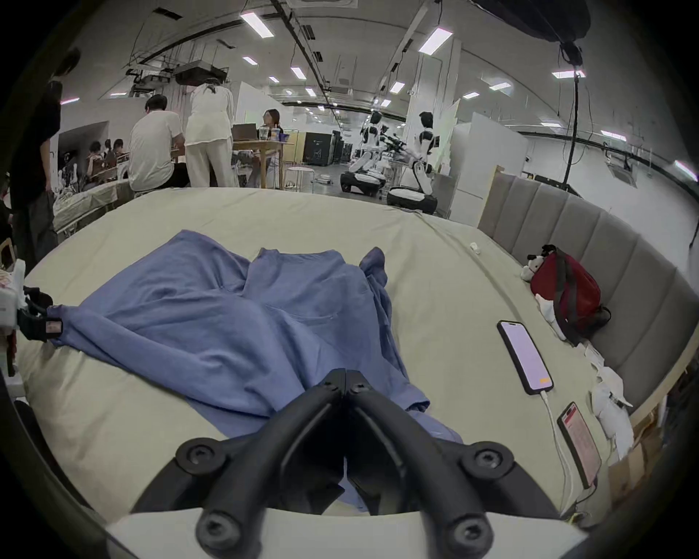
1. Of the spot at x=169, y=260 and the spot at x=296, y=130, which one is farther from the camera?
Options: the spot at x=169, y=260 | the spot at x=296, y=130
the spot at x=296, y=130
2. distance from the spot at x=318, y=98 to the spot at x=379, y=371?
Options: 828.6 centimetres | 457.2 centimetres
828.6 centimetres
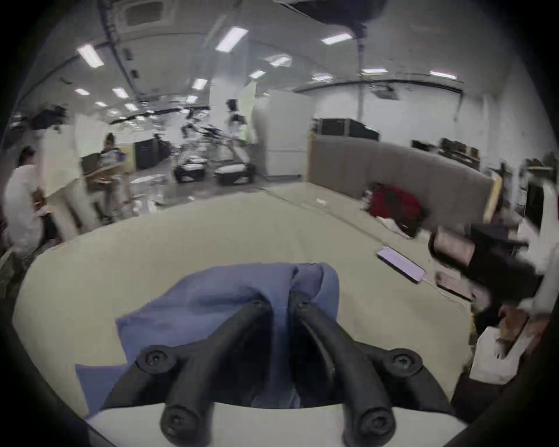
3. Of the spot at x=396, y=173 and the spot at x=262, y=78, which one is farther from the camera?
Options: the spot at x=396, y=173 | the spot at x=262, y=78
the spot at x=262, y=78
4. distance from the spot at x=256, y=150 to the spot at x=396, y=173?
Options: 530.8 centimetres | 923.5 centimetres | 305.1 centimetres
305.1 centimetres
